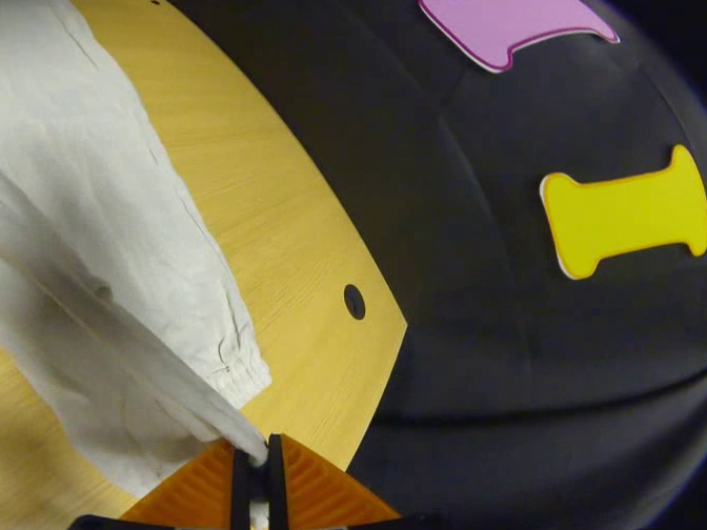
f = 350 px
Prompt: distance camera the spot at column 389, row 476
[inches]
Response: 22.2in

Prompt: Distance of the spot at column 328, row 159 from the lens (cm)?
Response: 54.3cm

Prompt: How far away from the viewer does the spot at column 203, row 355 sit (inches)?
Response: 9.1in

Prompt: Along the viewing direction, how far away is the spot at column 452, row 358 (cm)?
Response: 66.3cm

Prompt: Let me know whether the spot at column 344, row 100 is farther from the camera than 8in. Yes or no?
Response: yes

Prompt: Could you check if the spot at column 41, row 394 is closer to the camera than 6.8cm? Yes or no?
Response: no

